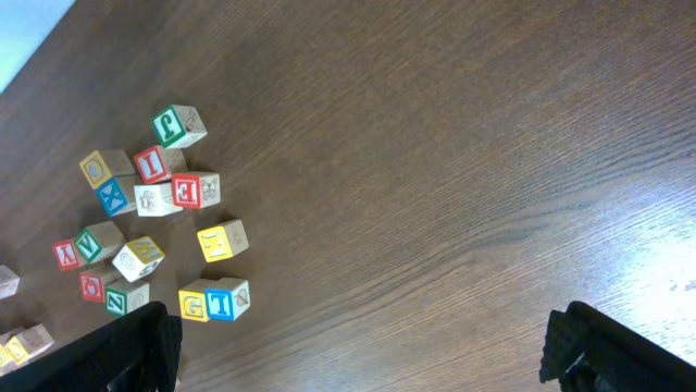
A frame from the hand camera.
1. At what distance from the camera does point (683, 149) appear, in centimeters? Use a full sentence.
Seen from the camera, point (683, 149) lies at a depth of 24.6cm.
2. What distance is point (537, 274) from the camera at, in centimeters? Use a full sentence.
From where the picture was taken, point (537, 274) is about 28.5cm away.
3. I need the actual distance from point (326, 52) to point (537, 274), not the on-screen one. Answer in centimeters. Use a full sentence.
A straight line from point (326, 52) to point (537, 274) would be 25.4cm long.
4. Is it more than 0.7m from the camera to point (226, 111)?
No.
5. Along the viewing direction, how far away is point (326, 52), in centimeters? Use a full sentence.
Point (326, 52) has a depth from the camera of 30.0cm.
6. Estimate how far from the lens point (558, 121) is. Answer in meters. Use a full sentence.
From where the picture was taken, point (558, 121) is about 0.263m away.
